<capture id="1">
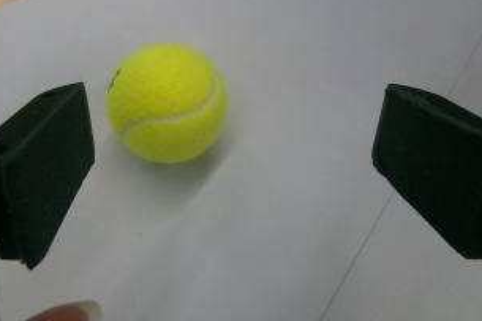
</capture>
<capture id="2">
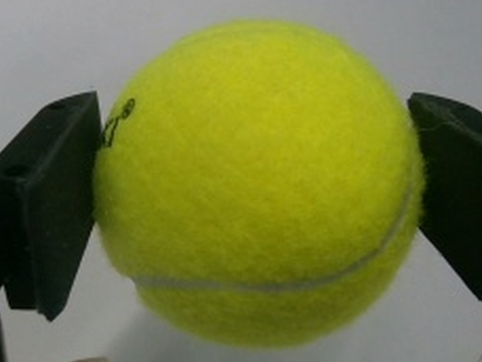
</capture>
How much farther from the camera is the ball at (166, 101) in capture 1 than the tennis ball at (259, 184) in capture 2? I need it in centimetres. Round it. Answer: 8 centimeters
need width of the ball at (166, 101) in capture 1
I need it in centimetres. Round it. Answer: About 6 centimeters
